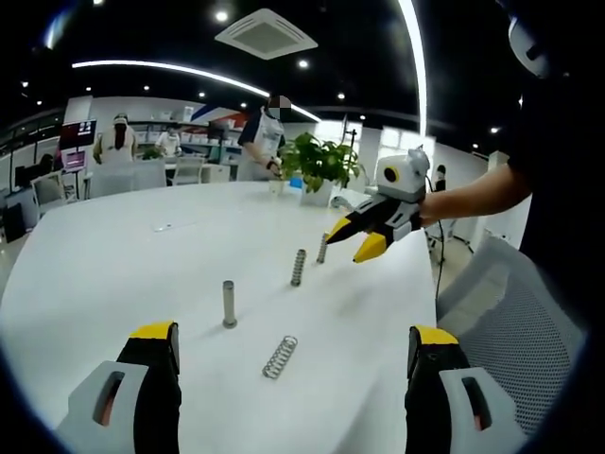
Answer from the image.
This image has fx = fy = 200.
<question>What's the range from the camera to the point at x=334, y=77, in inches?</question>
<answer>120.0</answer>
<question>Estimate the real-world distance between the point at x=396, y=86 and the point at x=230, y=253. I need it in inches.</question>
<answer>167.0</answer>
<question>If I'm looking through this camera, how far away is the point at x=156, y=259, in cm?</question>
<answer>28.4</answer>
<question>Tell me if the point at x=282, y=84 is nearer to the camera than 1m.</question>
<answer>no</answer>
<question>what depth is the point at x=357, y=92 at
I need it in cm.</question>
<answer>342.8</answer>
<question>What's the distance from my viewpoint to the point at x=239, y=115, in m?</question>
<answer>4.843</answer>
